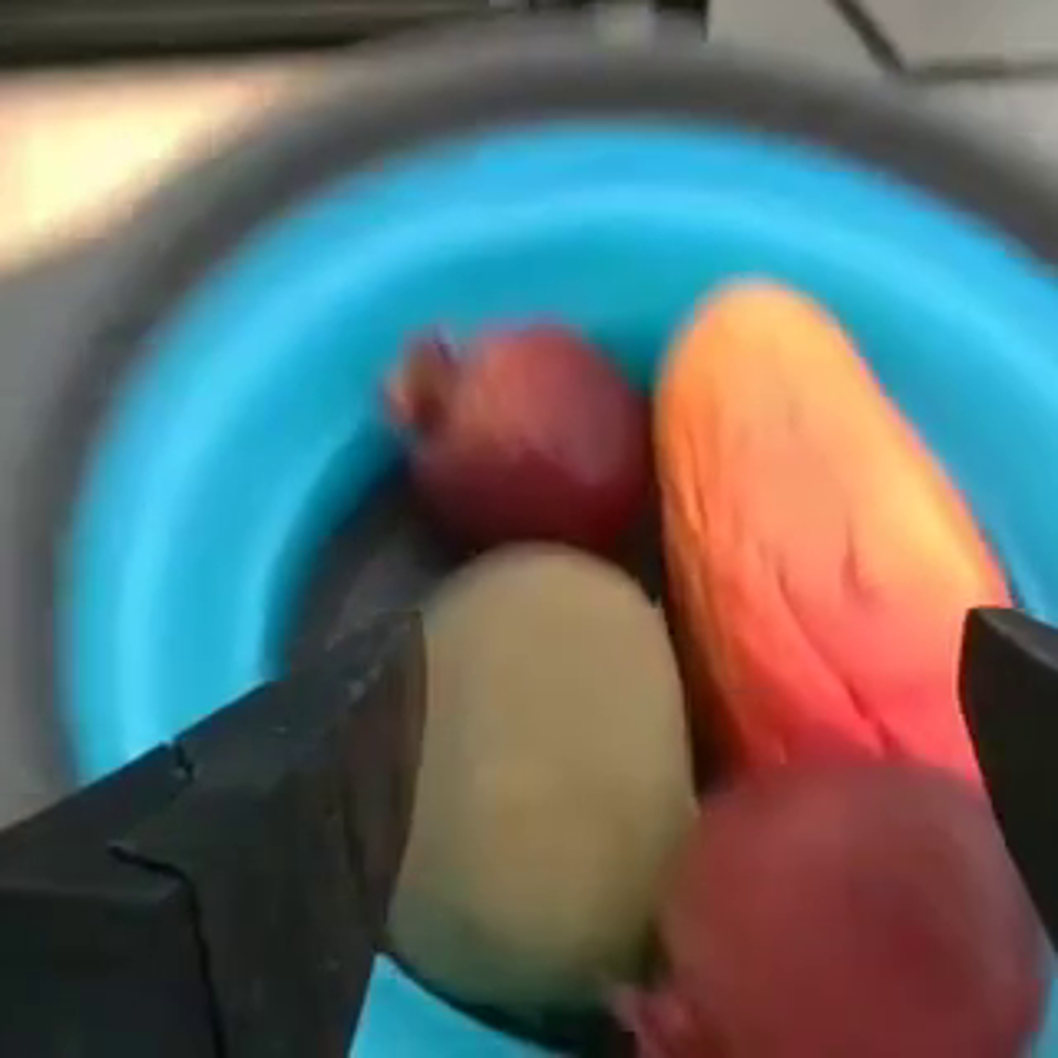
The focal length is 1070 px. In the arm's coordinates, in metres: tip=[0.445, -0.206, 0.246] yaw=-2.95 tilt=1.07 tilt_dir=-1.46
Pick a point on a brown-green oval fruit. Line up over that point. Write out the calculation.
Brown-green oval fruit: at (557, 755)
Going straight down, the gripper lands at: (611, 830)
Gap right in the image ≈ -0.007 m
Gap up in the image ≈ 0.011 m
Image right, in the arm's axes = (cos(yaw), sin(yaw)) = (cos(-2.95), sin(-2.95)) = (-0.982, -0.190)
Image up, in the arm's axes = (-sin(yaw), cos(yaw)) = (0.190, -0.982)
Move = gap right · image right + gap up · image up = -0.007 · (-0.982, -0.190) + 0.011 · (0.190, -0.982) = (0.009, -0.009) m
Goal = tip + move = (0.445, -0.206) + (0.009, -0.009) = (0.454, -0.215) m
Distance to move = √(0.009² + (-0.009)²) = 0.013 m
Already lined up (within 0.02 m)? 0.013 < 0.02, so yes
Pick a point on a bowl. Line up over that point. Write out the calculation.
Bowl: at (550, 183)
Going straight down, the gripper lands at: (611, 830)
Gap right in the image ≈ -0.015 m
Gap up in the image ≈ 0.114 m
Image right, in the arm's axes = (cos(yaw), sin(yaw)) = (cos(-2.95), sin(-2.95)) = (-0.982, -0.190)
Image up, in the arm's axes = (-sin(yaw), cos(yaw)) = (0.190, -0.982)
Move = gap right · image right + gap up · image up = -0.015 · (-0.982, -0.190) + 0.114 · (0.190, -0.982) = (0.036, -0.109) m
Goal = tip + move = (0.445, -0.206) + (0.036, -0.109) = (0.481, -0.315) m
Distance to move = √(0.036² + (-0.109)²) = 0.115 m
Already lined up (within 0.02 m)? 0.115 ≥ 0.02, so no
